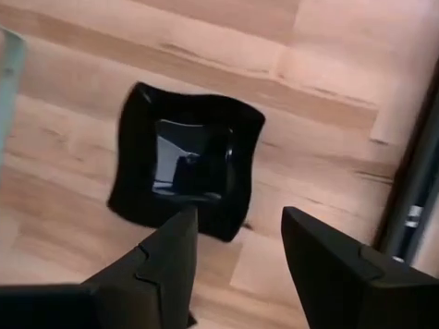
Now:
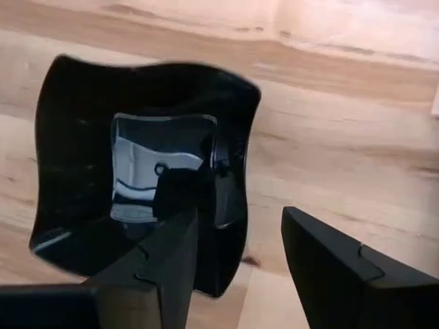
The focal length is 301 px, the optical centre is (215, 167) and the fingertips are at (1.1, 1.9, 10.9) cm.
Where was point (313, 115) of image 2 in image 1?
[294, 132]
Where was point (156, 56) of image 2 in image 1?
[195, 84]
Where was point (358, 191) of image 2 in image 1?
[319, 184]
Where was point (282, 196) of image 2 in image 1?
[272, 184]
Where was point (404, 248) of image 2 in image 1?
[345, 222]
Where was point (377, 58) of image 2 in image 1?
[339, 98]
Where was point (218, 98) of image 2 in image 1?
[237, 118]
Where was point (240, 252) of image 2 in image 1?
[241, 220]
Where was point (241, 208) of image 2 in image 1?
[245, 191]
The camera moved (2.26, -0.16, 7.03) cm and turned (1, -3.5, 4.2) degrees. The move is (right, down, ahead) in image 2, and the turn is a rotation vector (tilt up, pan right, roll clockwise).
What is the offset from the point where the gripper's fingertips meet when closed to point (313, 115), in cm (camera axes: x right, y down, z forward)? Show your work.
Match in image 1: (294, 132)
Lens distortion: small
Without the rotation = (294, 132) rotated by (-1, 3.5, -4.2) degrees = (311, 130)
Shift in y = 130 - 115 = 15 px
Pixels from centre = 130 - 167 = -37 px
Depth = (focal length · move down - pixels from centre · move ahead) / shift = (301 · (-0.16) - (-37) · 7.03) / 15 = (-48.16 - (-260.11)) / 15 = 211.95 / 15 = 14.1 cm
Right of the camera = (x - centre x) · depth / focal length = (313 - 215) · 14.1 / 301 = 4.6 cm
Down from the camera = (y - centre y) · depth / focal length = (115 - 167) · 14.1 / 301 = -2.4 cm
Offset = (right, down, depth) - fingertips = (4.6, -2.4, 14.1) - (1.1, 1.9, 10.9) = (3.5, -4.3, 3.2) cm
Would the fingertips close on that exact spot? no
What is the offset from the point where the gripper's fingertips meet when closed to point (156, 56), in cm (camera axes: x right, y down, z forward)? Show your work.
Match in image 1: (195, 84)
Lens distortion: small
Without the rotation = (195, 84) rotated by (-1, 3.5, -4.2) degrees = (208, 91)
Shift in x = 208 - 156 = 52 px
Pixels from centre = 208 - 215 = -7 px
Depth = (focal length · move right - pixels from centre · move ahead) / shift = (301 · 2.26 - (-7) · 7.03) / 52 = (680.26 - (-49.21)) / 52 = 729.47 / 52 = 14.0 cm
Right of the camera = (x - centre x) · depth / focal length = (156 - 215) · 14.0 / 301 = -2.7 cm
Down from the camera = (y - centre y) · depth / focal length = (56 - 167) · 14.0 / 301 = -5.2 cm
Offset = (right, down, depth) - fingertips = (-2.7, -5.2, 14.0) - (1.1, 1.9, 10.9) = (-3.8, -7.1, 3.1) cm
Would the fingertips close on that exact spot? no
